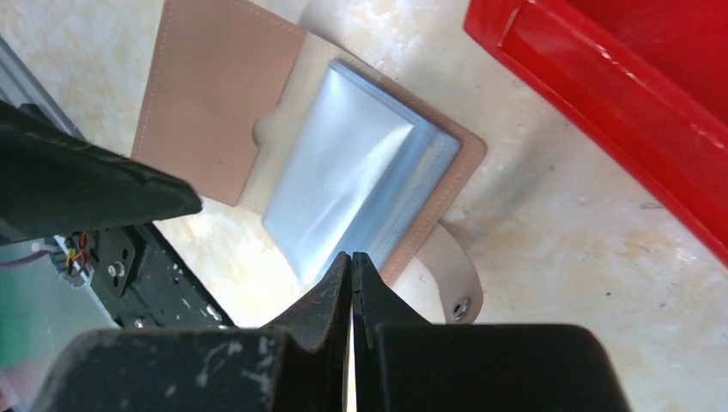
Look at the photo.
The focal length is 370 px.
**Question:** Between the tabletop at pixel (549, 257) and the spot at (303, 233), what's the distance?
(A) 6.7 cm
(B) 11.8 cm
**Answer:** (B)

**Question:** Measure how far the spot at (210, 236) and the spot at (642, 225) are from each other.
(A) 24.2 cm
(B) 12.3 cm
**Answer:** (A)

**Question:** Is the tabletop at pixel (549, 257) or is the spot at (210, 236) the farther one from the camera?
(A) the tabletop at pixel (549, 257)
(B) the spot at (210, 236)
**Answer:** (B)

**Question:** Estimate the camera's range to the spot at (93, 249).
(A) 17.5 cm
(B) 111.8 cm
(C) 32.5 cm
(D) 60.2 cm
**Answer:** (C)

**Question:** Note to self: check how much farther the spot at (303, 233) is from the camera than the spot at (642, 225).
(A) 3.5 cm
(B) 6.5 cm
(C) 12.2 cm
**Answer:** (B)

